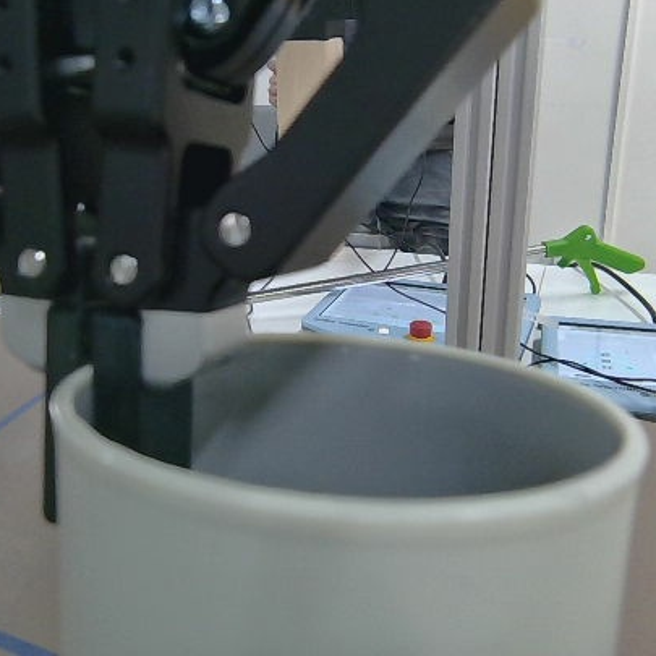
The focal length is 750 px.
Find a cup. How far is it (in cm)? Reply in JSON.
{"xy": [423, 457], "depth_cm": 15.6}
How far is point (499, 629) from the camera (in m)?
0.088
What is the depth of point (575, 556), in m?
0.091
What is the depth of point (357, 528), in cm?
8.4
